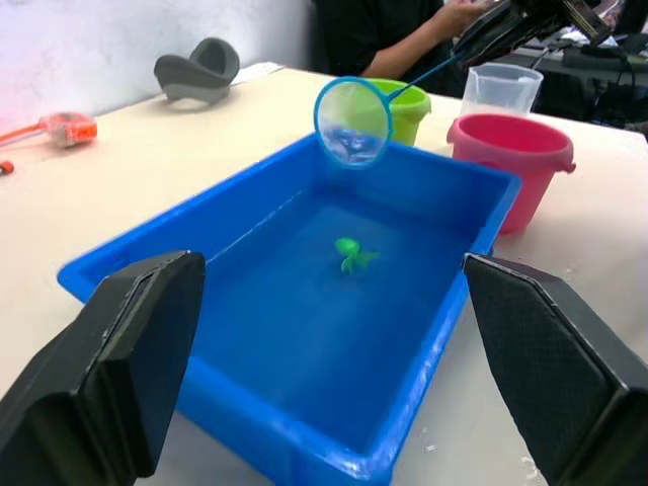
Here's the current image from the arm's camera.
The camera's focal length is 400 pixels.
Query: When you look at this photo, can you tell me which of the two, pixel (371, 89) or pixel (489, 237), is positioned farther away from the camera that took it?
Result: Looks like pixel (371, 89).
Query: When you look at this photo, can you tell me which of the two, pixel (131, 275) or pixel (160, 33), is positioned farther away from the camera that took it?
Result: Looks like pixel (160, 33).
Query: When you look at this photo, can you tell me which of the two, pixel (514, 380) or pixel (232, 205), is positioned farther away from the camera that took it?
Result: Looks like pixel (232, 205).
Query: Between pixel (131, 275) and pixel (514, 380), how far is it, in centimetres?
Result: Best guess: 7.7 centimeters.
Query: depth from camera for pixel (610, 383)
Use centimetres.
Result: About 5.7 centimeters from the camera.
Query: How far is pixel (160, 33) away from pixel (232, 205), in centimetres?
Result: Estimated: 58.9 centimeters.
